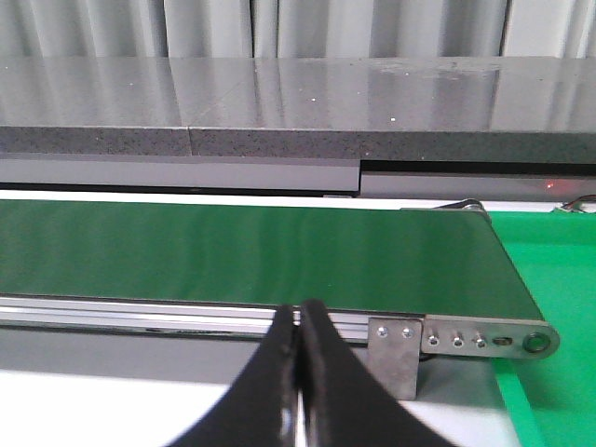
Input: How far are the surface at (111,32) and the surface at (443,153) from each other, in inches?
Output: 39.3
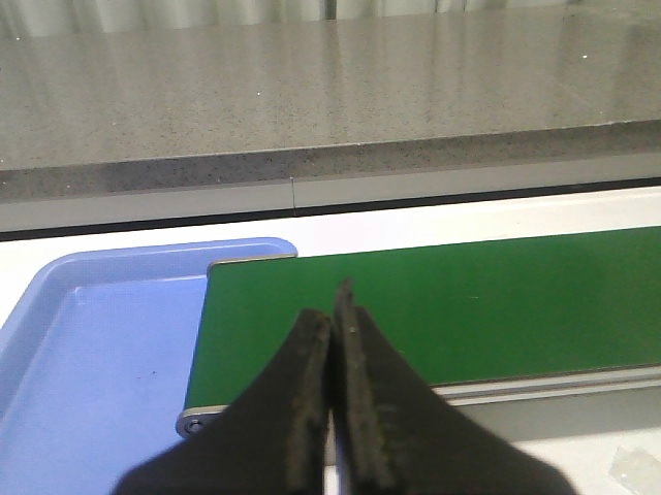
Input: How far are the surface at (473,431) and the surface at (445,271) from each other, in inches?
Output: 14.3
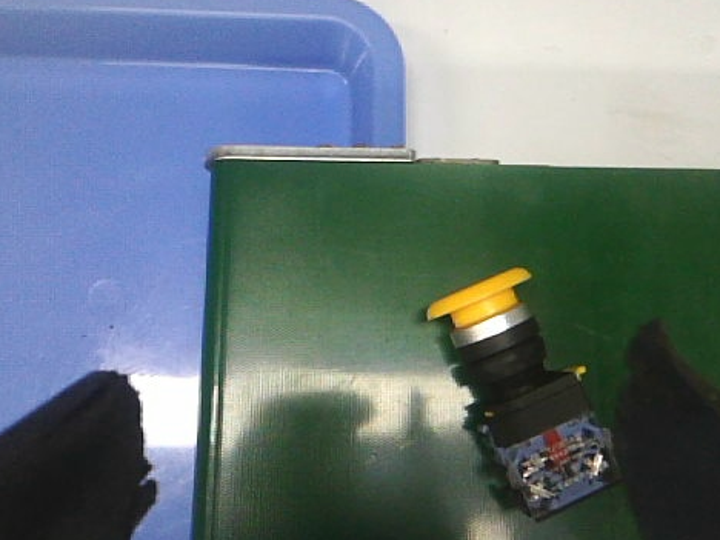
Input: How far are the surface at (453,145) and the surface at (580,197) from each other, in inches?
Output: 3.4
